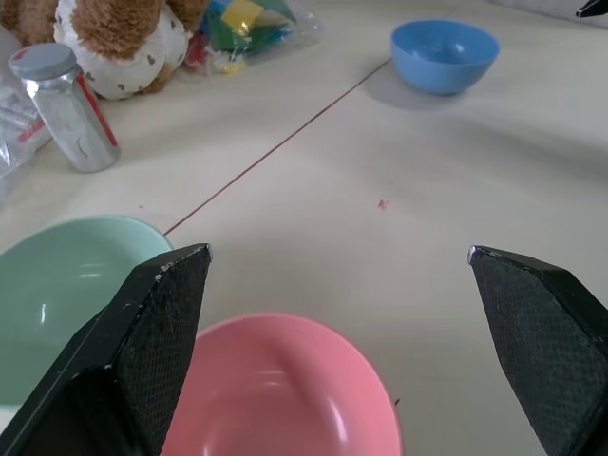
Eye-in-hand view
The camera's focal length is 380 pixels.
**Question:** Distance of point (340, 345) from the lens?
**Answer:** Approximately 0.200 m.

**Question:** Estimate depth: point (492, 268).
**Answer:** Approximately 0.087 m.

**Question:** Between point (69, 58) and point (548, 428), what's closest to the camera?
**Answer:** Point (548, 428).

**Question:** Tell me the distance from the viewpoint to point (120, 66).
**Answer:** Approximately 0.387 m.

**Question:** Give me the range from the camera to point (62, 91).
**Answer:** Approximately 0.314 m.

